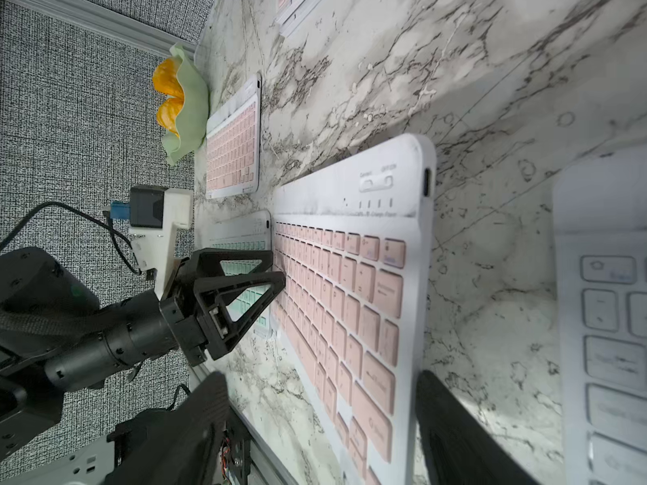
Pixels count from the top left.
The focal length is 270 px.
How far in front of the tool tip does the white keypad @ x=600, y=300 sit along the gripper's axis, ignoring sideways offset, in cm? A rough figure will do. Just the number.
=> 2
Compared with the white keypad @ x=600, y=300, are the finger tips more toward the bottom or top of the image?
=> bottom
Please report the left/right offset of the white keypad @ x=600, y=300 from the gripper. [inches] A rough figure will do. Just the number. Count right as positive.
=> +4
